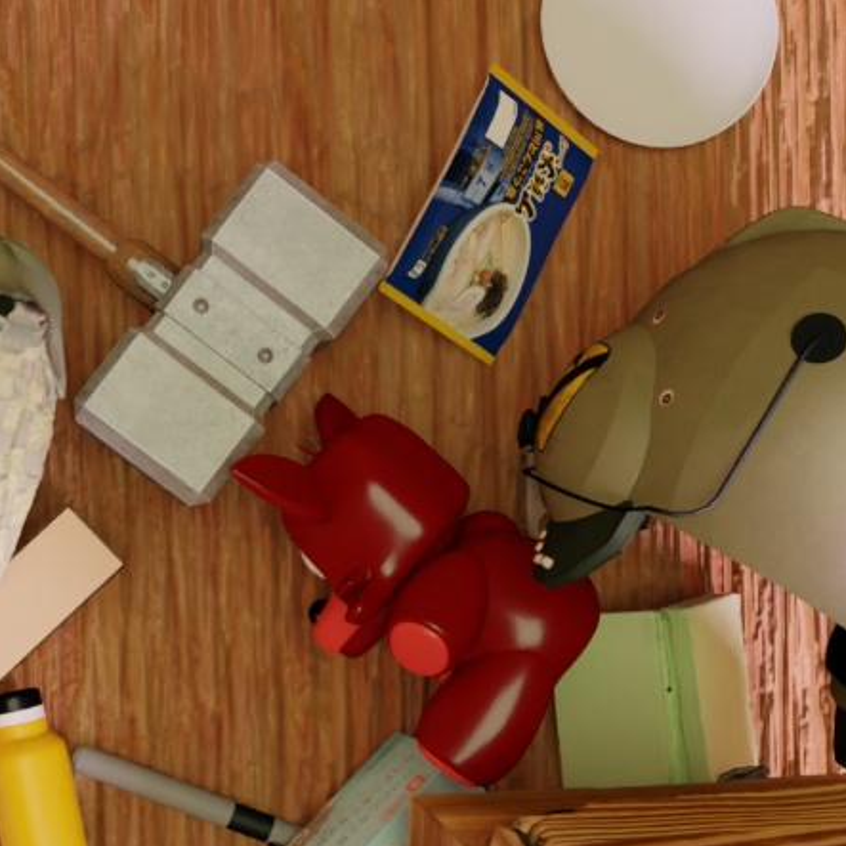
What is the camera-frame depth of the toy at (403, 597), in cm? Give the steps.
Edges: (241, 458), (530, 748)
Real size across the line of sight ≈ 20.7 cm
Apparent size = sqrt((530 - 241)^2 + (748 - 458)^2) = 409 px
Focal length ≈ 1750 px
Distance = focal length * real size / apparent size = 1750 * 20.7 / 409 = 88.6 cm
